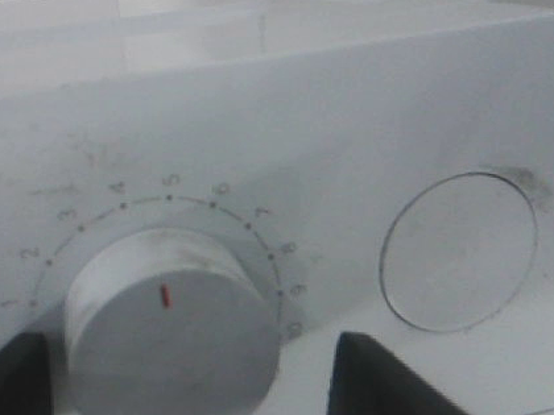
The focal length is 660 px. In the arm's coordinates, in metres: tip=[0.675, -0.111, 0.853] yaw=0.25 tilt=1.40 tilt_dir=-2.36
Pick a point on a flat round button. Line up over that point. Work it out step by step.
Flat round button: at (455, 253)
Going straight down, the gripper lands at: (184, 383)
Gap right in the picture ≈ -0.015 m, after correcting for the viewing angle (in raw pixels, the point is right of the landing spot)
Gap up in the picture ≈ 0.005 m
Picture right, in the arm's axes = (cos(yaw), sin(yaw)) = (cos(0.25), sin(0.25)) = (0.969, 0.247)
Picture up, in the arm's axes = (-sin(yaw), cos(yaw)) = (-0.247, 0.969)
Move = gap right × picture right + gap up × picture up = -0.015 × (0.969, 0.247) + 0.005 × (-0.247, 0.969) = (-0.016, 0.001) m
New position = tip + move = (0.675, -0.111) + (-0.016, 0.001) = (0.659, -0.110) m
Length of the move = √((-0.016)² + 0.001²) = 0.016 m
Already lined up (within 0.02 m)? 0.016 < 0.02, so yes
